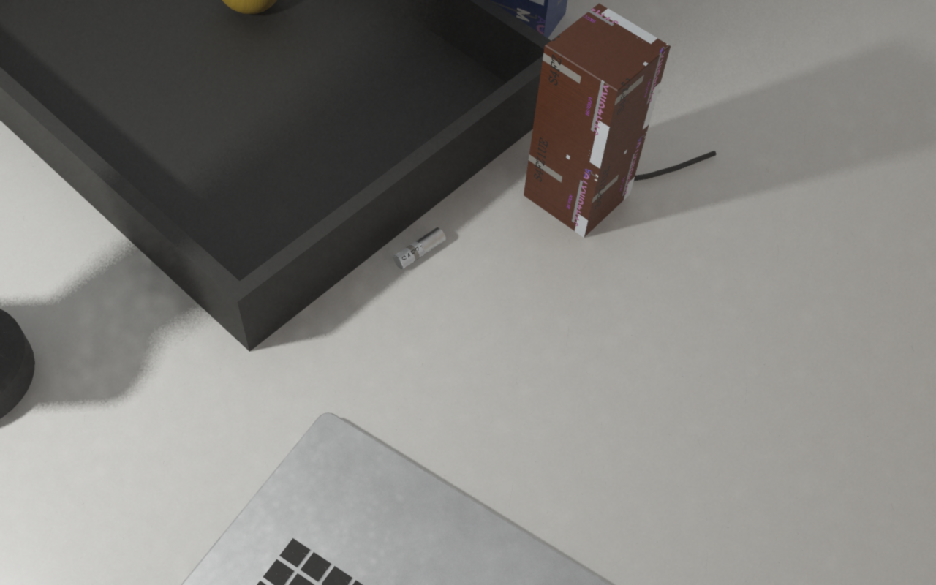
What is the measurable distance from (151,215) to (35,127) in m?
0.165

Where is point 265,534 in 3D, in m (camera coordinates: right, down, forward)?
(-0.150, 0.178, 0.765)

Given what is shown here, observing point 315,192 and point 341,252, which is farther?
point 315,192

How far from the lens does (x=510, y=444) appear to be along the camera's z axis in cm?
82.8

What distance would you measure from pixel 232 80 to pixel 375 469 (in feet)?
1.484

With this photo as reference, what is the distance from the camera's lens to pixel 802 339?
2.945 ft

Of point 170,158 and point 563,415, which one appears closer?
point 563,415

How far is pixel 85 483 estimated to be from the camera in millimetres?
793

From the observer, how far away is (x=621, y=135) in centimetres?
86.1

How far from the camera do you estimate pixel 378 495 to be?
78.6 cm

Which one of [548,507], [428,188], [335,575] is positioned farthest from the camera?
[428,188]

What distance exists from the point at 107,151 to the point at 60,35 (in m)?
0.173

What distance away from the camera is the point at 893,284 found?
0.936 meters

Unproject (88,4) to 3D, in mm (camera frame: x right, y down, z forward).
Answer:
(-398, -302, 1087)

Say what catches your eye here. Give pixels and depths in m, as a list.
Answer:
- battery [419, 248]: 0.917 m

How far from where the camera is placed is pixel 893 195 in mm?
995

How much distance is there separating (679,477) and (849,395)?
0.559 ft

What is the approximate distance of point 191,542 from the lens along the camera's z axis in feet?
2.530
